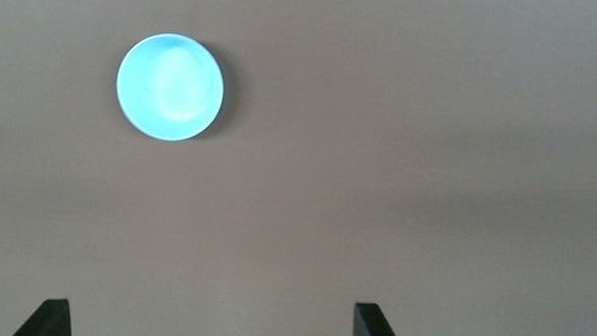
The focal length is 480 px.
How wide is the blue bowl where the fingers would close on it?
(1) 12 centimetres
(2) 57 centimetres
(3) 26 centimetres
1
